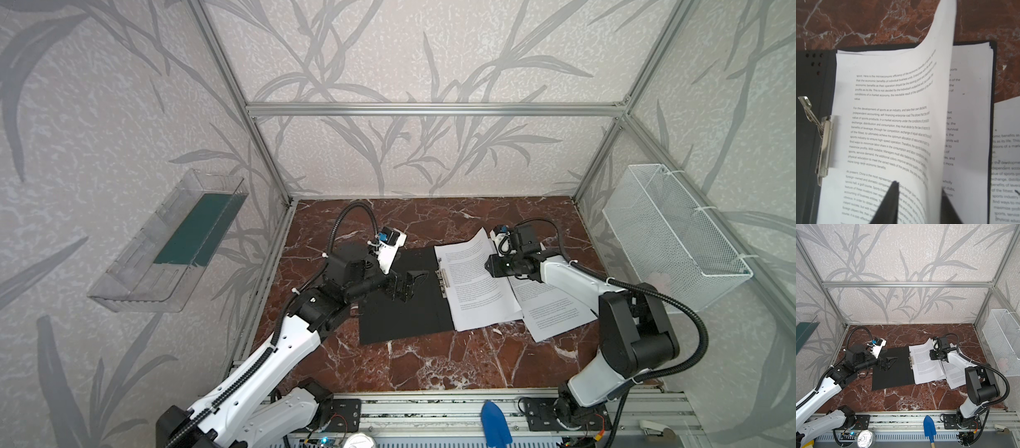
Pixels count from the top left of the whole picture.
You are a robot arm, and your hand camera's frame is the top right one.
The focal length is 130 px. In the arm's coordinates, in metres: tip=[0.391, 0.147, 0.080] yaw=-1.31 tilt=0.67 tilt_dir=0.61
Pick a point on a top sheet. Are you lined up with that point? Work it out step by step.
Top sheet: pixel (884, 127)
Going straight down, the gripper lands at: (926, 166)
Error right in the image: about -0.058 m
Error up in the image: about 0.044 m
Image right, in the arm's axes = (cos(yaw), sin(yaw)) = (cos(-1.31), sin(-1.31)) = (0.258, -0.966)
Image up, in the arm's axes = (-sin(yaw), cos(yaw)) = (0.966, 0.258)
Move = error right * image right + error up * image up = -0.058 * (0.258, -0.966) + 0.044 * (0.966, 0.258) = (0.028, 0.067) m
New position = tip + move = (0.391, 0.147) + (0.028, 0.067) = (0.419, 0.214) m
Length of the move = sqrt(0.028^2 + 0.067^2) = 0.073 m
Lined up (within 0.02 m)? 0.073 >= 0.02, so no
